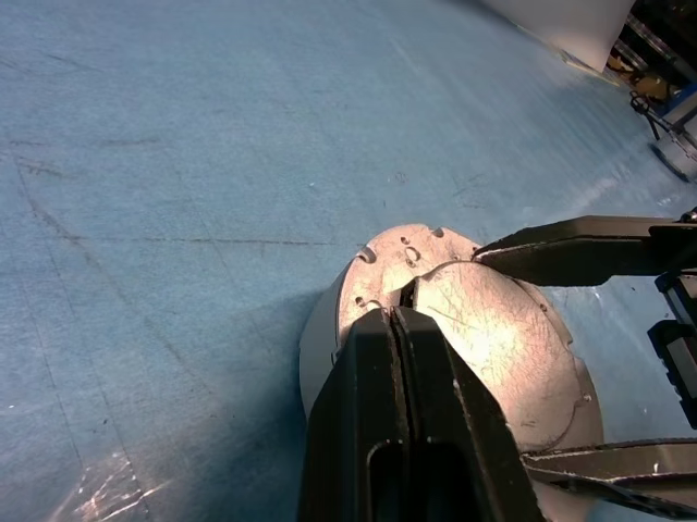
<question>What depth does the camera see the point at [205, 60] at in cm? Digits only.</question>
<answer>20</answer>
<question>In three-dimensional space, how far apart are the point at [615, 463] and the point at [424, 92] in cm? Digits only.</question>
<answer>28</answer>
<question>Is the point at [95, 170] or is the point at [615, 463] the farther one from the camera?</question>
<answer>point at [95, 170]</answer>
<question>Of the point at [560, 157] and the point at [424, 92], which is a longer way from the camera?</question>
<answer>point at [560, 157]</answer>
